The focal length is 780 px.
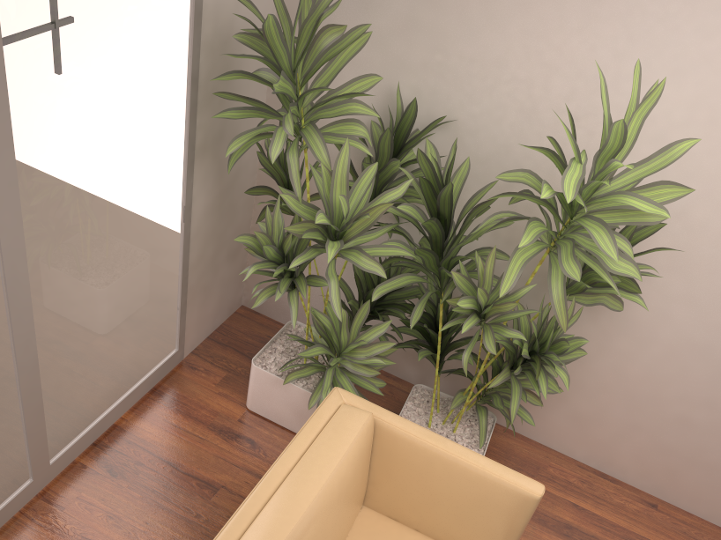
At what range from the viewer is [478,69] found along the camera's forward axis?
3.29 meters

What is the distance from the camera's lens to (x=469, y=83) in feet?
10.9

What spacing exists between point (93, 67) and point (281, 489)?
149 centimetres

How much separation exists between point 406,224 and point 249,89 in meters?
0.95

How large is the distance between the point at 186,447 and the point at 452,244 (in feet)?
5.11

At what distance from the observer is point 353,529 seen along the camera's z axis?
9.46 feet

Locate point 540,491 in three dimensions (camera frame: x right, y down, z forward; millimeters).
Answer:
(635, 781, 2695)

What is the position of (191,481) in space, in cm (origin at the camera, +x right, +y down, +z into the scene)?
(-76, 95, 340)

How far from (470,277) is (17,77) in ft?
5.41

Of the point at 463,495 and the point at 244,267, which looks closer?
the point at 463,495

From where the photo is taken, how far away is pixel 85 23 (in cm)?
246

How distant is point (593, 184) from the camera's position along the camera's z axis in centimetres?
241

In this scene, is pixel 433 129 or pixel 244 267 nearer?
pixel 433 129

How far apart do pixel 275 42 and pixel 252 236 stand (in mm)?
793

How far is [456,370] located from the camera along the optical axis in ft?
11.6

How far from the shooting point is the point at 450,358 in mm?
3512

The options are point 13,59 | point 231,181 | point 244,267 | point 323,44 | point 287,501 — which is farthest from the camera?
point 244,267

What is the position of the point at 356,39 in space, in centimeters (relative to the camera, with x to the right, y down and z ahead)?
(-1, -79, 278)

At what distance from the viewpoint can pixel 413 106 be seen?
3305mm

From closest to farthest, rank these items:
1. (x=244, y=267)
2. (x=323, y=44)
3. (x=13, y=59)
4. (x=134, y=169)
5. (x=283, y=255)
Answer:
(x=13, y=59)
(x=323, y=44)
(x=134, y=169)
(x=283, y=255)
(x=244, y=267)

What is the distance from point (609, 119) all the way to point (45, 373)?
2.20 m

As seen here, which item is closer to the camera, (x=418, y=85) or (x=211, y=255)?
(x=418, y=85)

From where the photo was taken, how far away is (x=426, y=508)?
2.89 meters
